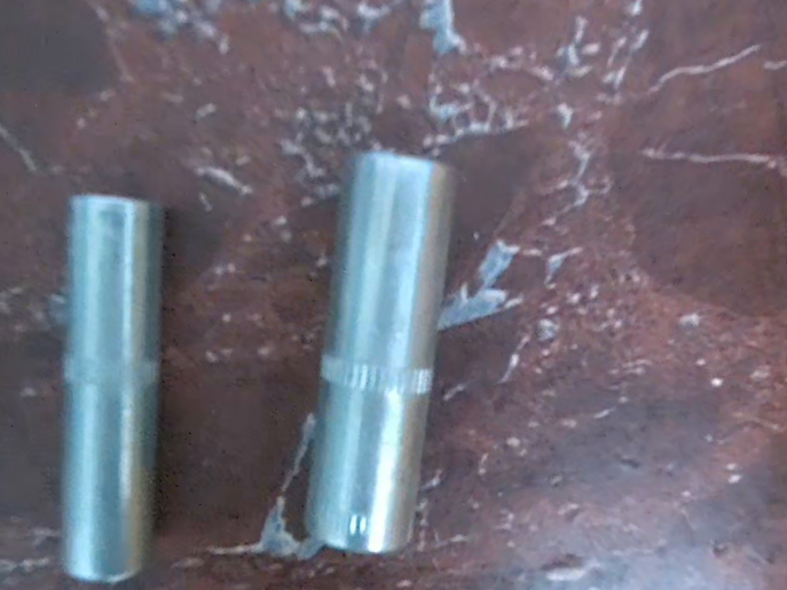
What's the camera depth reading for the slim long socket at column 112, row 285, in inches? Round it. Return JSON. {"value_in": 4}
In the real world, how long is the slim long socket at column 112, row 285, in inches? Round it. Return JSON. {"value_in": 2}
